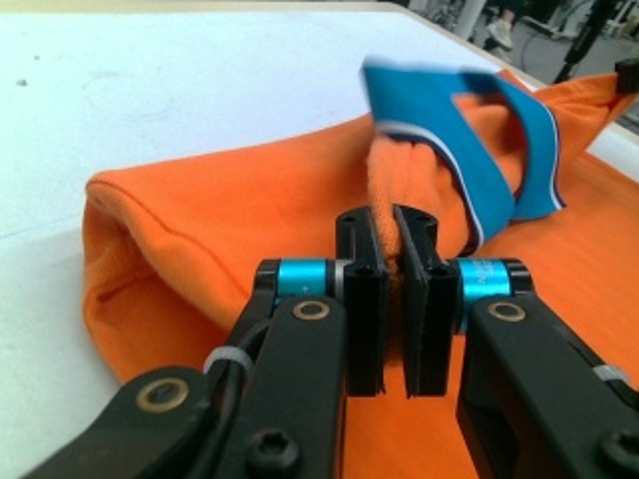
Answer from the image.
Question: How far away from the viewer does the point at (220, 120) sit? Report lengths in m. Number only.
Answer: 0.28

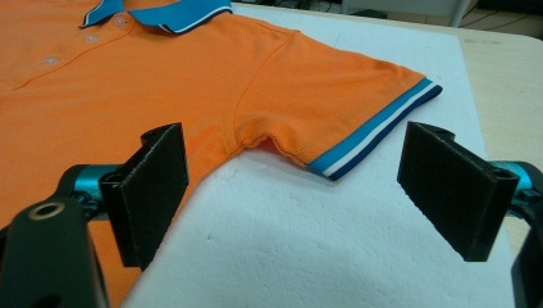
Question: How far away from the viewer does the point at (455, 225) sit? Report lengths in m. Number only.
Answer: 0.08

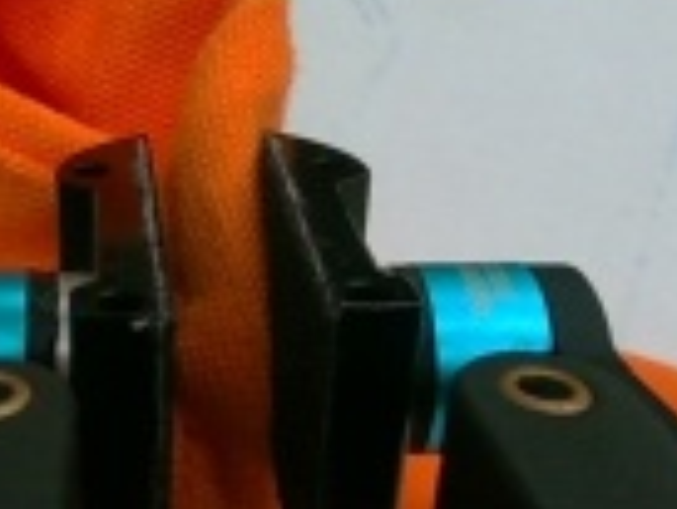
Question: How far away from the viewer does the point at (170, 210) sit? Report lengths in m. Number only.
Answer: 0.11

